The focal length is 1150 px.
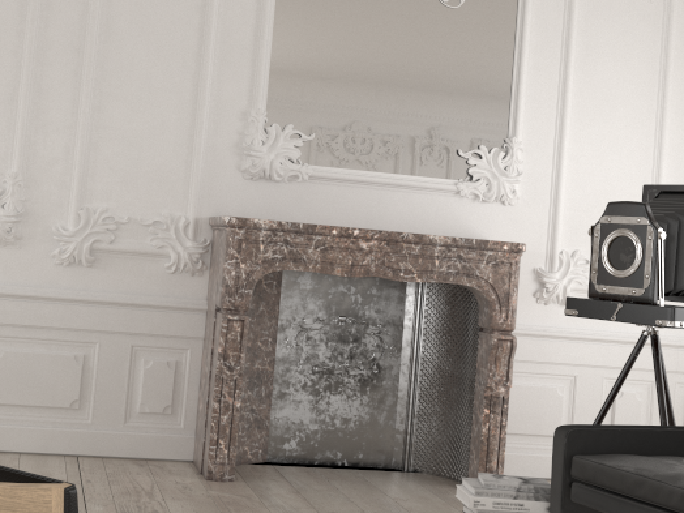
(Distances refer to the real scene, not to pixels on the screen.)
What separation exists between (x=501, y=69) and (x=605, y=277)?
6.34 ft

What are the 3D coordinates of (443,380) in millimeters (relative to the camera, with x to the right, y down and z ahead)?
(527, 647, 6147)

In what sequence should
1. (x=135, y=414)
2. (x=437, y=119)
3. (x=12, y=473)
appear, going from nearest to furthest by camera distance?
(x=12, y=473) < (x=135, y=414) < (x=437, y=119)

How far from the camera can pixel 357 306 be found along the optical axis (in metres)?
6.19

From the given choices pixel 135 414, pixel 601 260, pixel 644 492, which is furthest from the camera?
pixel 135 414

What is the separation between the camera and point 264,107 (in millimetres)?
5925

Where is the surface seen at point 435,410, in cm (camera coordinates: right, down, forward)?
(49, 81, 617)

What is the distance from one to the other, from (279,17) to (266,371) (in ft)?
6.05

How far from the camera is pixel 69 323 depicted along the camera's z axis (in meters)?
5.68

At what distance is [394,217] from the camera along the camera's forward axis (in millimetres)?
6123

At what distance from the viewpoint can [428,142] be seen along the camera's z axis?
616 centimetres

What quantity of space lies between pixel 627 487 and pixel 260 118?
2914mm

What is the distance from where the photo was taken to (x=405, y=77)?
6124 millimetres

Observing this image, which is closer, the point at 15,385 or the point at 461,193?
the point at 15,385

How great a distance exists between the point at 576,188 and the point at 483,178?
0.55 m

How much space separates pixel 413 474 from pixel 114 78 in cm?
256

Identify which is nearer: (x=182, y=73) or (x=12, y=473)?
(x=12, y=473)

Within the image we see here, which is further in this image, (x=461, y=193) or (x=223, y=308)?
(x=461, y=193)

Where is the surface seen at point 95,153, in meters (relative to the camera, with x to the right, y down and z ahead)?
(-1.24, -0.52, 5.72)

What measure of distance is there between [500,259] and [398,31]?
4.39 feet

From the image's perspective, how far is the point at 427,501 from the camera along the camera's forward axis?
546 cm

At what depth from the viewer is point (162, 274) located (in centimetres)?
582

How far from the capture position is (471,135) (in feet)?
20.4
